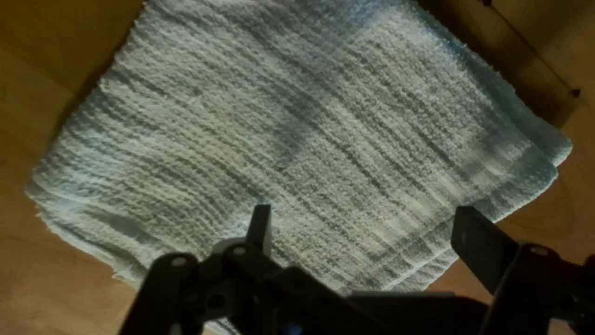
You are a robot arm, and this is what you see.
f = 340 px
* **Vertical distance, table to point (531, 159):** 2.2 cm
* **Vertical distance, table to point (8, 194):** 0.0 cm
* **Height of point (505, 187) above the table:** 2.4 cm
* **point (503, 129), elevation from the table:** 1.9 cm
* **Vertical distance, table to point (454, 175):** 1.7 cm
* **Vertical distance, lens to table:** 17.0 cm
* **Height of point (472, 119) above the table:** 1.7 cm
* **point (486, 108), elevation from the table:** 1.7 cm
